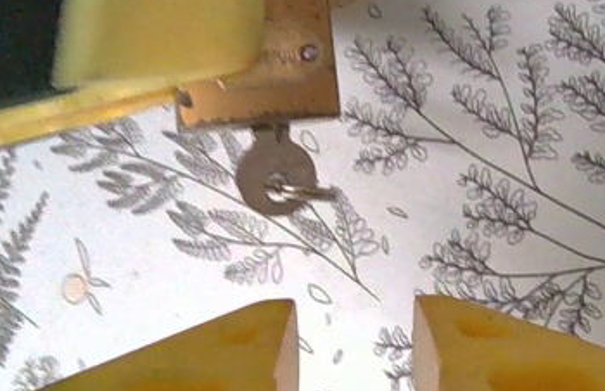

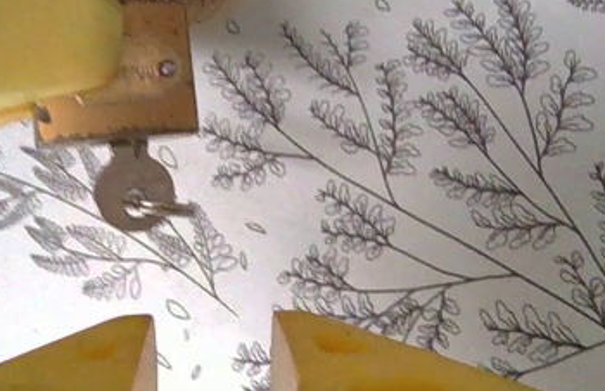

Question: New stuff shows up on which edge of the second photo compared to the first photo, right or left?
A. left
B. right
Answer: B. right

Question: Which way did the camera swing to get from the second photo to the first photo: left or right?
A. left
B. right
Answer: A. left

